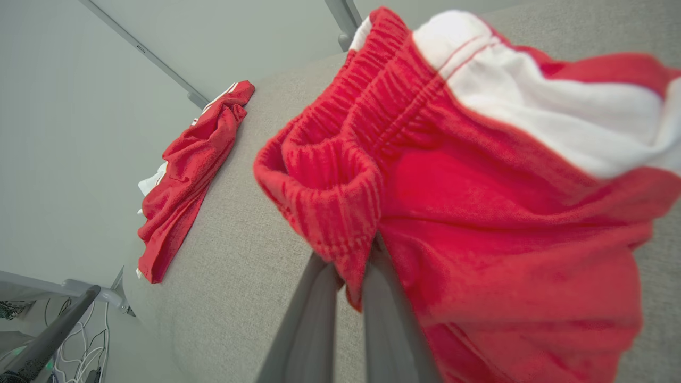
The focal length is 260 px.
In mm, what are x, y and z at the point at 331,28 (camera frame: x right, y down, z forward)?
(-23, -409, 666)

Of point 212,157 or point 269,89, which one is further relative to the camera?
point 269,89

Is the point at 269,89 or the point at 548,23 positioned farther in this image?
the point at 269,89

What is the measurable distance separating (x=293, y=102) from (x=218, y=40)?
0.69m

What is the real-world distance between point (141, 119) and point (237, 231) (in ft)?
3.59

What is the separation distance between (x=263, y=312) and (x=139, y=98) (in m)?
1.19

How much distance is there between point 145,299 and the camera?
0.35 meters

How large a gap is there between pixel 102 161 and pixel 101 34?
0.46 meters

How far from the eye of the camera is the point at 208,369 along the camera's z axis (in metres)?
0.24

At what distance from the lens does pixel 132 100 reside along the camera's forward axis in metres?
1.01

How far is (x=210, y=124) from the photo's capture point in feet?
1.21

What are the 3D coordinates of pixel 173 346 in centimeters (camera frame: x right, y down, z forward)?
(-18.3, 17.1, 28.2)

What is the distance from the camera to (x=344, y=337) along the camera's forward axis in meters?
0.17

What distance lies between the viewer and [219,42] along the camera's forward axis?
84.4 cm

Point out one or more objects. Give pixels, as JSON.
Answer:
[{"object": "white panel", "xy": [532, 101]}, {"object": "floor", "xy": [80, 346]}, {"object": "ribbed elastic waistband", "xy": [341, 176]}]

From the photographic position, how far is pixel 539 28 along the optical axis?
0.21 metres

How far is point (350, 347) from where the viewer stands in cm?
16.7

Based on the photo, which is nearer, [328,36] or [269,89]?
[269,89]
